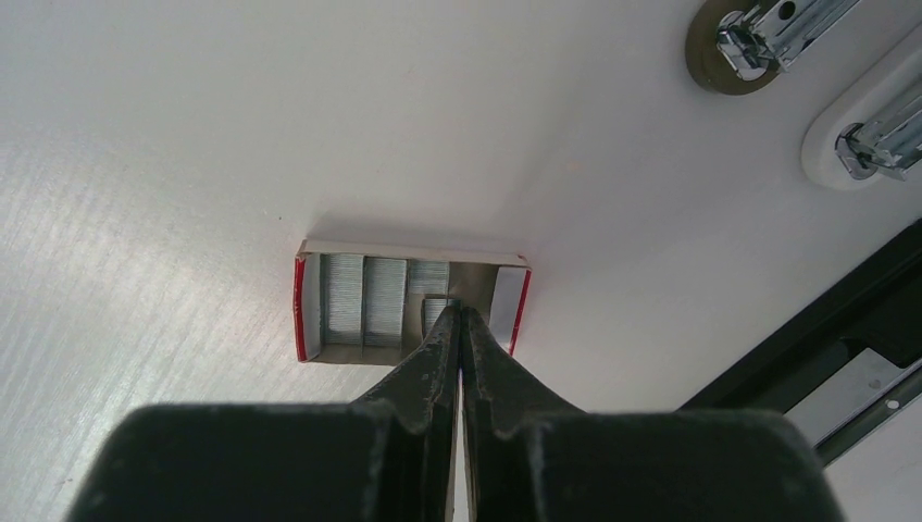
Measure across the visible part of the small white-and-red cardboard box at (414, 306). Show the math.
Physical span ≈ 6.9 cm
Edges: (294, 299), (522, 314)
Apparent span = √((522 − 294)² + (314 − 299)²) = 228 px
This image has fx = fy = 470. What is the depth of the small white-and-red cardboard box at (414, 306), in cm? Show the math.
Distance = focal length × physical span ÷ apparent span = 470 × 6.9 ÷ 228 = 14.2 cm
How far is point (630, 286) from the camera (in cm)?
15.7
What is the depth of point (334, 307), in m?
0.144
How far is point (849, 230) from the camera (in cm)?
15.7
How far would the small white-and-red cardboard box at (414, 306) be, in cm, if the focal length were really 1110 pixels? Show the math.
Distance = focal length × physical span ÷ apparent span = 1110 × 6.9 ÷ 228 = 33.6 cm
